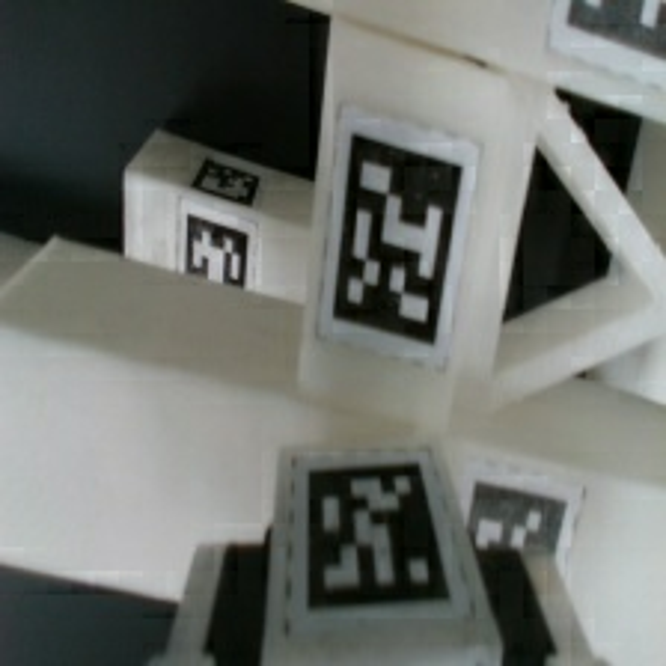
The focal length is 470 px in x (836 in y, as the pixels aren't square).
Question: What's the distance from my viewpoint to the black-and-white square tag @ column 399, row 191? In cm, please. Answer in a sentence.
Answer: The camera sees the black-and-white square tag @ column 399, row 191 at a depth of 8.5 cm.

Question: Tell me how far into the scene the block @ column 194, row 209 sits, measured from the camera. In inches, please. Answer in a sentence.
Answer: Measured from the camera, the block @ column 194, row 209 is 6.1 in away.

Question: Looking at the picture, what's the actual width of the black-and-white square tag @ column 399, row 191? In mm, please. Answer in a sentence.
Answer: The black-and-white square tag @ column 399, row 191 is roughly 25 mm across.

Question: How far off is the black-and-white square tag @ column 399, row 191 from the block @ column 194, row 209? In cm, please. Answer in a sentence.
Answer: The block @ column 194, row 209 and the black-and-white square tag @ column 399, row 191 are 9.1 cm apart.

